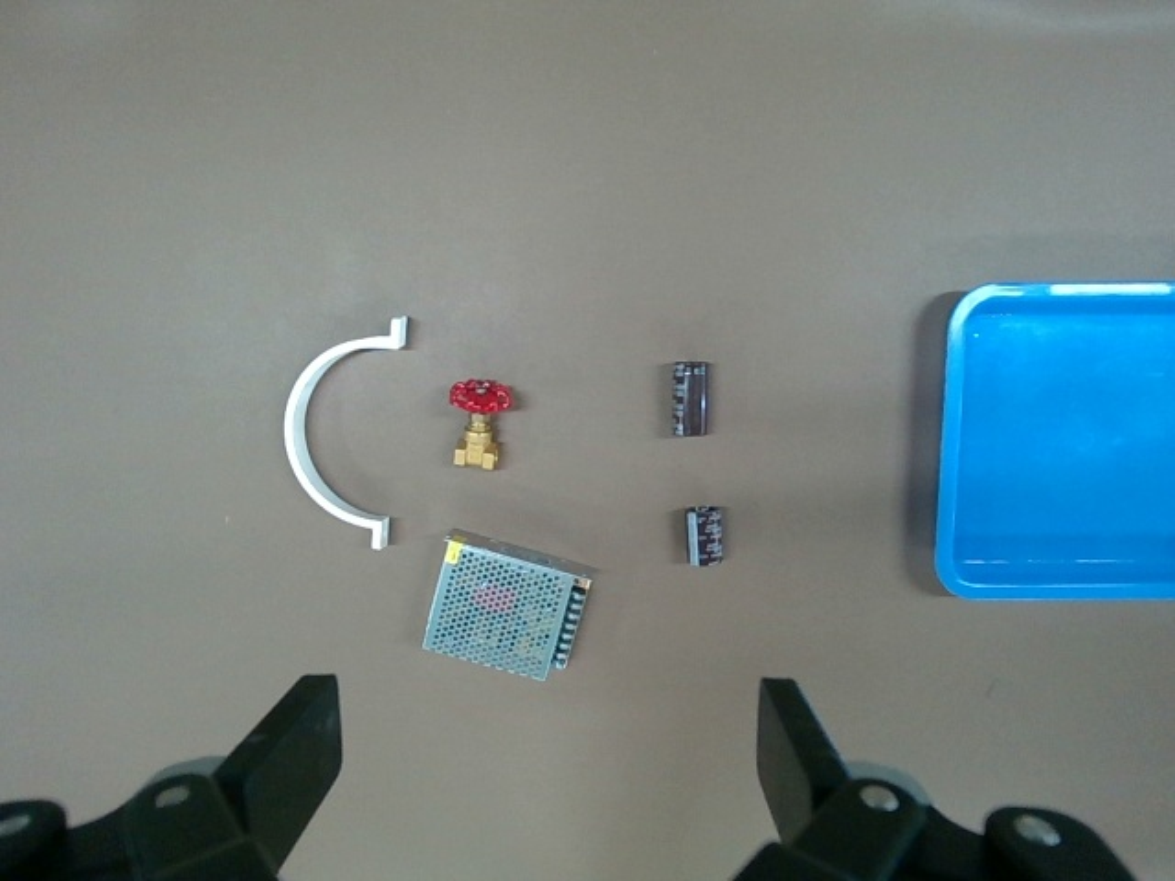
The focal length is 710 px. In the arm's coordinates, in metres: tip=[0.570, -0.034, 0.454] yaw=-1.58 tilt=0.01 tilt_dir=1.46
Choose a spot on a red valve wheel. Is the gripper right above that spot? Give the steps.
Red valve wheel: pixel (480, 395)
Going straight down, the gripper lands at: (589, 473)
Error right in the image ≈ -0.088 m
Error up in the image ≈ 0.071 m
Image right, in the arm's axes = (cos(yaw), sin(yaw)) = (cos(-1.58), sin(-1.58)) = (-0.009, -1.000)
Image up, in the arm's axes = (-sin(yaw), cos(yaw)) = (1.000, -0.009)
Move = error right × image right + error up × image up = -0.088 × (-0.009, -1.000) + 0.071 × (1.000, -0.009) = (0.072, 0.087) m
New position = tip + move = (0.570, -0.034) + (0.072, 0.087) = (0.642, 0.053) m
Distance to move = √(0.072² + 0.087²) = 0.113 m
Lined up (within 0.02 m)? 0.113 ≥ 0.02, so no
